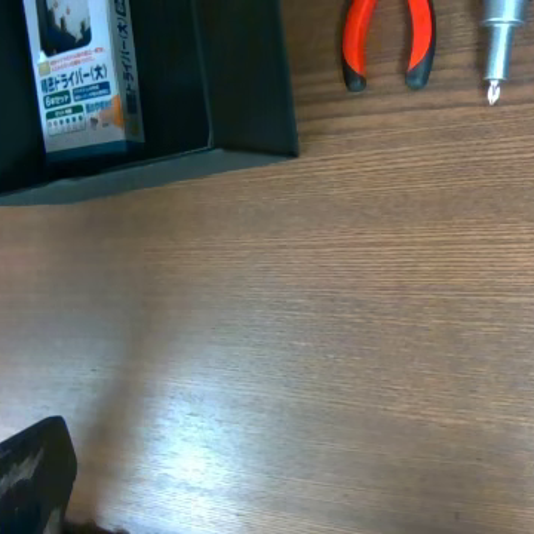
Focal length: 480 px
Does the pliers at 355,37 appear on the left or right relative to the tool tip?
Right.

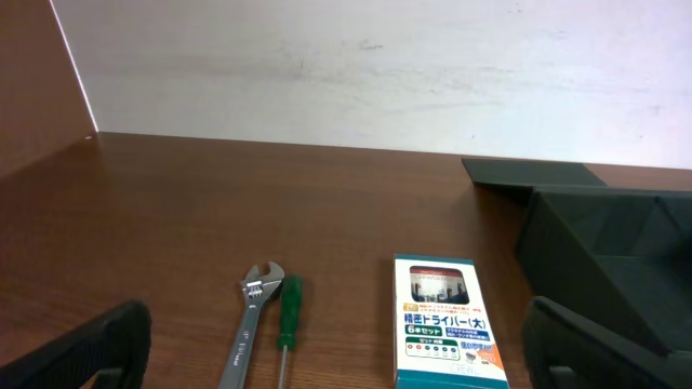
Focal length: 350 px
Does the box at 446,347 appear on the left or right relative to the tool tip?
Right.

